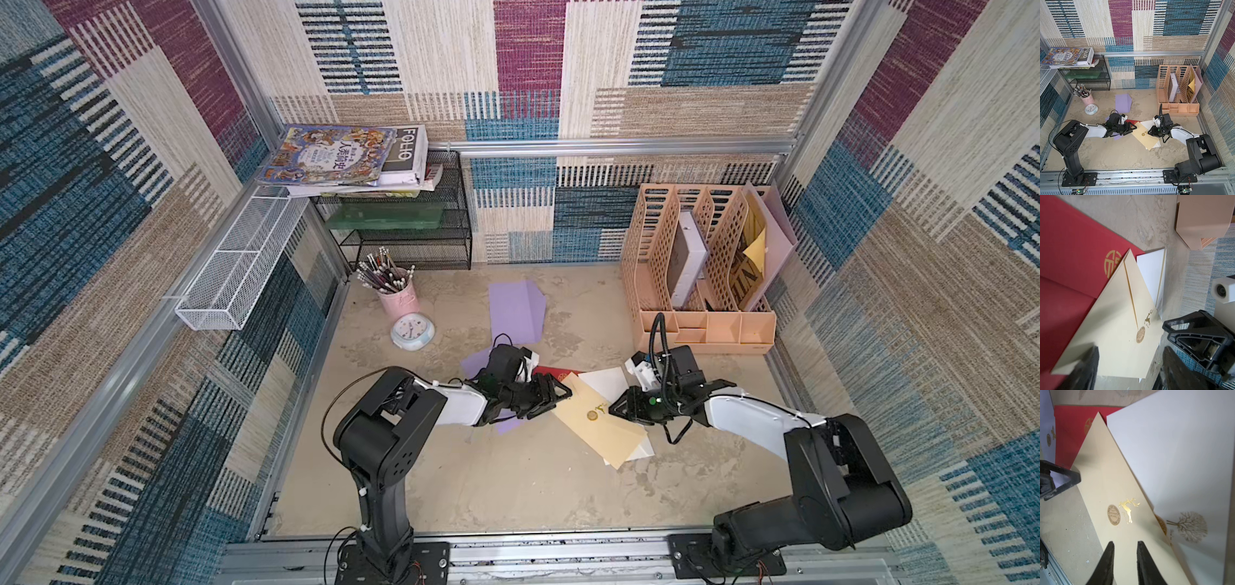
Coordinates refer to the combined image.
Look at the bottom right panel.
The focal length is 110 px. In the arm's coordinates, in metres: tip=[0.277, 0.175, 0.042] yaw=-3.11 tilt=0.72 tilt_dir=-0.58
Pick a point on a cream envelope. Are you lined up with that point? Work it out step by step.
Cream envelope: at (1106, 471)
Going straight down, the gripper lands at: (1142, 535)
Gap right in the image ≈ -0.052 m
Gap up in the image ≈ 0.066 m
Image right, in the arm's axes = (cos(yaw), sin(yaw)) = (cos(-3.11), sin(-3.11)) = (-1.000, -0.032)
Image up, in the arm's axes = (-sin(yaw), cos(yaw)) = (0.032, -1.000)
Move = gap right * image right + gap up * image up = -0.052 * (-1.000, -0.032) + 0.066 * (0.032, -1.000) = (0.054, -0.064) m
Target = tip + move = (0.277, 0.175) + (0.054, -0.064) = (0.331, 0.111) m
Distance to move = sqrt(0.054^2 + (-0.064)^2) = 0.084 m
Lined up (within 0.02 m)? 0.084 >= 0.02, so no
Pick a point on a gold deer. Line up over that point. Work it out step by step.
Gold deer: at (1128, 509)
Going straight down, the gripper lands at: (1142, 535)
Gap right in the image ≈ -0.018 m
Gap up in the image ≈ 0.025 m
Image right, in the arm's axes = (cos(yaw), sin(yaw)) = (cos(-3.11), sin(-3.11)) = (-1.000, -0.032)
Image up, in the arm's axes = (-sin(yaw), cos(yaw)) = (0.032, -1.000)
Move = gap right * image right + gap up * image up = -0.018 * (-1.000, -0.032) + 0.025 * (0.032, -1.000) = (0.019, -0.024) m
Target = tip + move = (0.277, 0.175) + (0.019, -0.024) = (0.296, 0.151) m
Distance to move = sqrt(0.019^2 + (-0.024)^2) = 0.031 m
Lined up before moving (within 0.02 m)? 0.031 >= 0.02, so no
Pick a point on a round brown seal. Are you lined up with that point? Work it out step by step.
Round brown seal: at (1114, 514)
Going straight down, the gripper lands at: (1142, 535)
Gap right in the image ≈ -0.043 m
Gap up in the image ≈ 0.013 m
Image right, in the arm's axes = (cos(yaw), sin(yaw)) = (cos(-3.11), sin(-3.11)) = (-1.000, -0.032)
Image up, in the arm's axes = (-sin(yaw), cos(yaw)) = (0.032, -1.000)
Move = gap right * image right + gap up * image up = -0.043 * (-1.000, -0.032) + 0.013 * (0.032, -1.000) = (0.043, -0.012) m
Target = tip + move = (0.277, 0.175) + (0.043, -0.012) = (0.320, 0.163) m
Distance to move = sqrt(0.043^2 + (-0.012)^2) = 0.045 m
Lined up (within 0.02 m)? 0.045 >= 0.02, so no
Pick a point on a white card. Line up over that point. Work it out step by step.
White card: at (1173, 458)
Going straight down, the gripper lands at: (1142, 535)
Gap right in the image ≈ 0.031 m
Gap up in the image ≈ 0.074 m
Image right, in the arm's axes = (cos(yaw), sin(yaw)) = (cos(-3.11), sin(-3.11)) = (-1.000, -0.032)
Image up, in the arm's axes = (-sin(yaw), cos(yaw)) = (0.032, -1.000)
Move = gap right * image right + gap up * image up = 0.031 * (-1.000, -0.032) + 0.074 * (0.032, -1.000) = (-0.029, -0.075) m
Target = tip + move = (0.277, 0.175) + (-0.029, -0.075) = (0.248, 0.100) m
Distance to move = sqrt((-0.029)^2 + (-0.075)^2) = 0.080 m
Lined up before moving (within 0.02 m)? 0.080 >= 0.02, so no
